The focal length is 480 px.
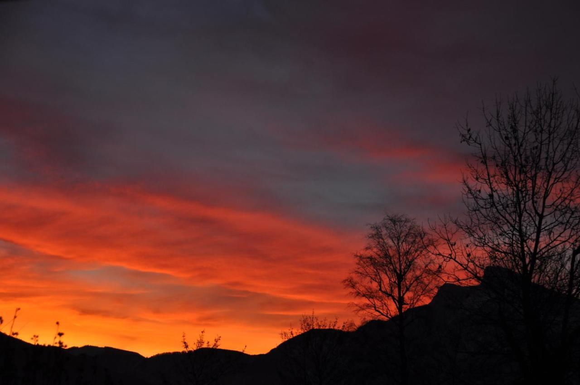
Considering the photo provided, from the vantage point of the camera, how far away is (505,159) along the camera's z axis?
1636cm

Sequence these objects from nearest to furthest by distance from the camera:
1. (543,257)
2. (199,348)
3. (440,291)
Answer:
(543,257)
(440,291)
(199,348)

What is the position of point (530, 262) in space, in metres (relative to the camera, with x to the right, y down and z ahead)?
(7.64, 2.22, 15.34)

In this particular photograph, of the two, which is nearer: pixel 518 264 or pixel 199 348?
pixel 518 264

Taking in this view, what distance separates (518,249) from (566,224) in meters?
1.66

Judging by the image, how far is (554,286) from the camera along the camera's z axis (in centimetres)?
1527

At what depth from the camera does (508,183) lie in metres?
16.2

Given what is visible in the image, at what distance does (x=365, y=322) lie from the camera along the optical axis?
3275 centimetres

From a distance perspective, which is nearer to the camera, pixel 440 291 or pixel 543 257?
pixel 543 257

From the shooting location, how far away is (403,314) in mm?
32156

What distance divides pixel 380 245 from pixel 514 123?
17.4m

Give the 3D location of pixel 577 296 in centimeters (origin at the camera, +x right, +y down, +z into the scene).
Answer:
(892, 324, 1501)

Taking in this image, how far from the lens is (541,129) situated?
16000mm

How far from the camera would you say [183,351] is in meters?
43.7

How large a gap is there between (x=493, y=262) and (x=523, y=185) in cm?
274

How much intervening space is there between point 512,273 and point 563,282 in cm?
152

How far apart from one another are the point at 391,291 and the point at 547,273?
1642 cm

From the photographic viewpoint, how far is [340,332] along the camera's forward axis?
45594mm

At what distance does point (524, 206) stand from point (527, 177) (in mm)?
957

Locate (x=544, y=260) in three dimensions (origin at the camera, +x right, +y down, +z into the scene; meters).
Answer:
(8.12, 2.16, 15.45)

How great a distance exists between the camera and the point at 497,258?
16.2 meters

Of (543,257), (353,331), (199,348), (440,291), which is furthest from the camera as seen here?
(199,348)

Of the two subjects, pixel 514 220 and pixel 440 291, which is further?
pixel 440 291
